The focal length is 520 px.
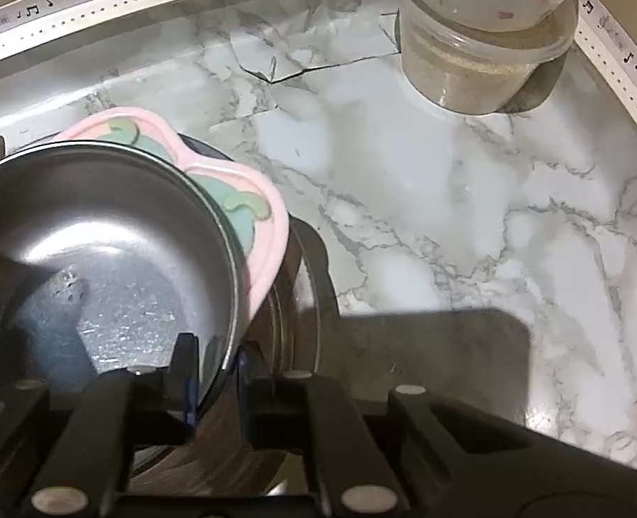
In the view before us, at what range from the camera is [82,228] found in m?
0.170

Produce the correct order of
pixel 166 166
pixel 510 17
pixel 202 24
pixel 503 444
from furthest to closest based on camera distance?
pixel 202 24, pixel 510 17, pixel 166 166, pixel 503 444

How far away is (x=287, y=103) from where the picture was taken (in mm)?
295

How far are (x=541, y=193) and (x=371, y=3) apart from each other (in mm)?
163

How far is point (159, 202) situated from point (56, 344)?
0.203 feet

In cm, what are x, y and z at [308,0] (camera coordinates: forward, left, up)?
(30.0, 0.1, 16.0)

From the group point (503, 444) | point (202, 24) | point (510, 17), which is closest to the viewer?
point (503, 444)

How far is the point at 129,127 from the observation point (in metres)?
0.169

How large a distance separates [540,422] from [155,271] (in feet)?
0.627

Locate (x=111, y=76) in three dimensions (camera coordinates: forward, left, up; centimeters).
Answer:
(29.2, 12.5, 11.3)

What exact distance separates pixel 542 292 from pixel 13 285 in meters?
0.245

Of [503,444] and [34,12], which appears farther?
[34,12]

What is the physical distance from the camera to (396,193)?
0.904 ft

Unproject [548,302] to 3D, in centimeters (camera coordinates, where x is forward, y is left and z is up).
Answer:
(25.6, -12.1, -2.3)

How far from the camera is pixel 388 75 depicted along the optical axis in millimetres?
307

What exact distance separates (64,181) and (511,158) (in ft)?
0.785

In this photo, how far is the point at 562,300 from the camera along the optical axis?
25.7cm

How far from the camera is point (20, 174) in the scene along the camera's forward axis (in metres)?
0.154

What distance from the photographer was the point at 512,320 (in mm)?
251

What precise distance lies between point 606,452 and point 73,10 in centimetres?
37.0

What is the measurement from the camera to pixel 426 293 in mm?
254

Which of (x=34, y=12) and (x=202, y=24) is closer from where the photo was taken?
(x=34, y=12)

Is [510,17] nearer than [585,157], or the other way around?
[510,17]
